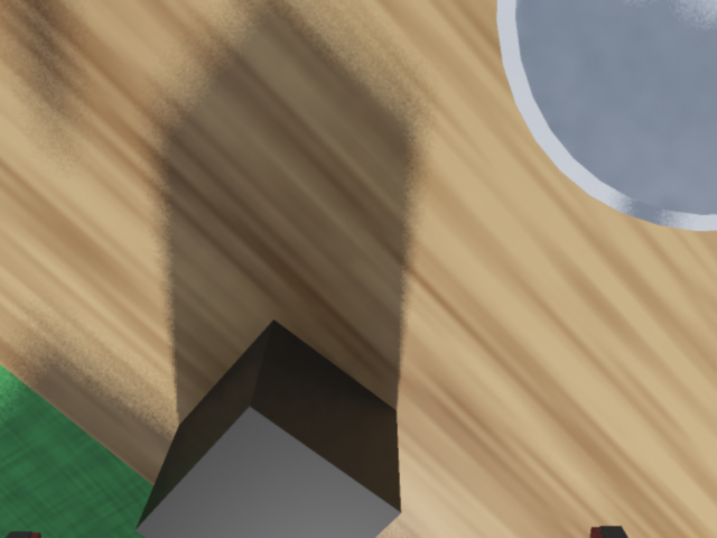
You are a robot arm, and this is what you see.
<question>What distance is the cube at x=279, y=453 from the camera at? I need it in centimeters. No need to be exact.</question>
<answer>It's roughly 14 centimeters from the lens.</answer>
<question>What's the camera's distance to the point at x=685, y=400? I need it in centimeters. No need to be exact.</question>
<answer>The depth is 18 centimeters.</answer>
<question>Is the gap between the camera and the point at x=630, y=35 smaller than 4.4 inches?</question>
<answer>no</answer>
